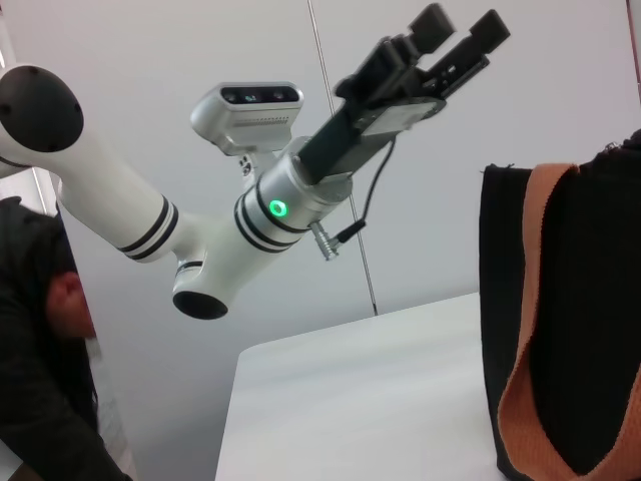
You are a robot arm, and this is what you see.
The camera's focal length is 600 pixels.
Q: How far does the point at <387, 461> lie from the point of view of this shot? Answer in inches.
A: 18.7in
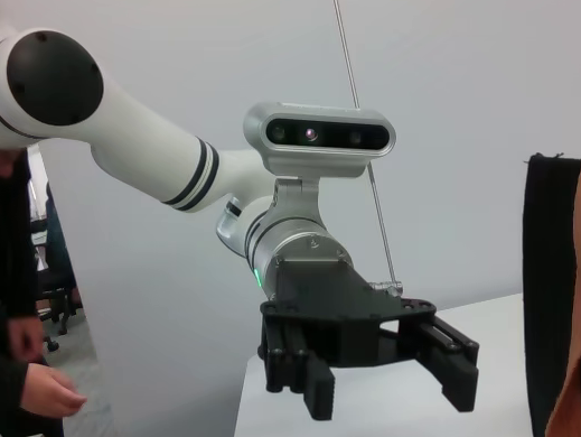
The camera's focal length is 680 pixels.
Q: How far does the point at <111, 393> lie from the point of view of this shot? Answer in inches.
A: 33.0in
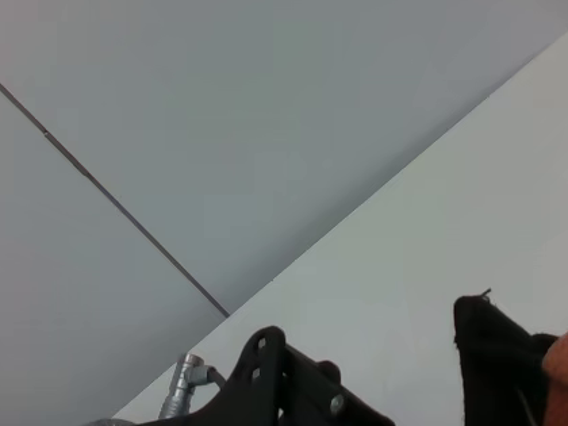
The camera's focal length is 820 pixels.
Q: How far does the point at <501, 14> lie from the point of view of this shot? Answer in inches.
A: 26.8in
